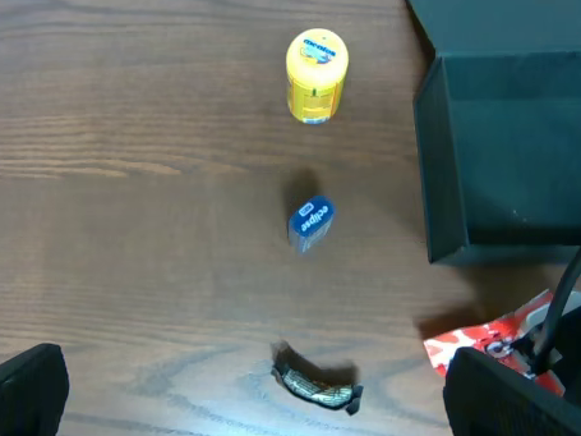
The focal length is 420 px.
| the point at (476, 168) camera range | 44.6 cm |
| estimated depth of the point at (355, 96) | 47.2 cm |
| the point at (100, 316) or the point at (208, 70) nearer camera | the point at (100, 316) |
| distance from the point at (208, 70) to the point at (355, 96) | 17.2 cm |
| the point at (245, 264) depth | 41.9 cm |
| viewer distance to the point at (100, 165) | 44.7 cm |
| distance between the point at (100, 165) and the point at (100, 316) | 16.6 cm |
